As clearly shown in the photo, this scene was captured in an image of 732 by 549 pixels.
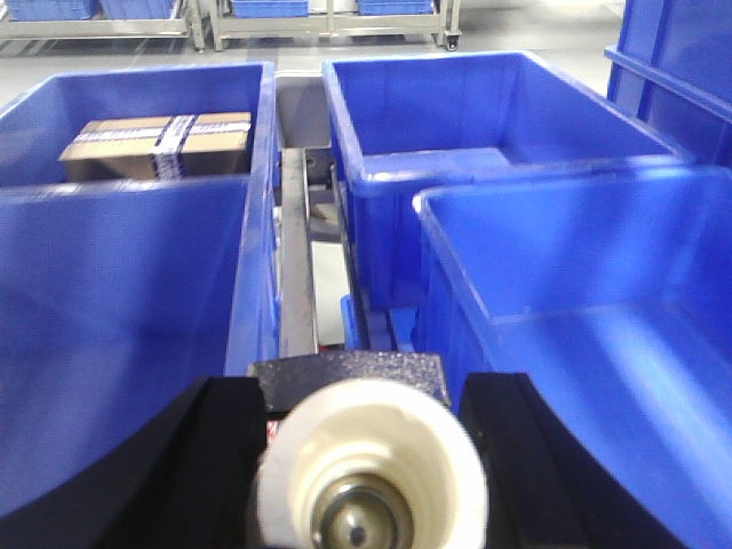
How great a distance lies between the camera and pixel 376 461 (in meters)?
0.10

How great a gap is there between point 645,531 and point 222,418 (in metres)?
0.07

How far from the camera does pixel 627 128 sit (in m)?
0.66

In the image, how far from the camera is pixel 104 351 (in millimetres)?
562

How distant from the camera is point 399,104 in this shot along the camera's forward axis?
955 millimetres

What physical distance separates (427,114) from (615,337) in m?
0.53

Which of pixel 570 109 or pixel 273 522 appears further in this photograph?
pixel 570 109

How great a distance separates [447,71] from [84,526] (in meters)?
0.96

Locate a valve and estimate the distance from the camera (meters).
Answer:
[366, 486], 0.098 meters

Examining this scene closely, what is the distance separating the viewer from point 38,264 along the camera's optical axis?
518 millimetres

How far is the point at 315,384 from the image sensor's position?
0.12m

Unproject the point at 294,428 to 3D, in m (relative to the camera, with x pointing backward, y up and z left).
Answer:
(-0.097, -0.031, 0.010)

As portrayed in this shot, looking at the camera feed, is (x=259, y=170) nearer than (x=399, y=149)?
Yes

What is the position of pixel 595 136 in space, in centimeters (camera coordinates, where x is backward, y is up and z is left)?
(-73.6, 14.6, -31.8)

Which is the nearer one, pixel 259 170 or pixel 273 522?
pixel 273 522

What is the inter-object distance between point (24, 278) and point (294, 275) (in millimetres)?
269

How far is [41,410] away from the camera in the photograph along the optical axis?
50.5 cm

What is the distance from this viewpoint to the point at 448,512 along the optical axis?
8.4 cm
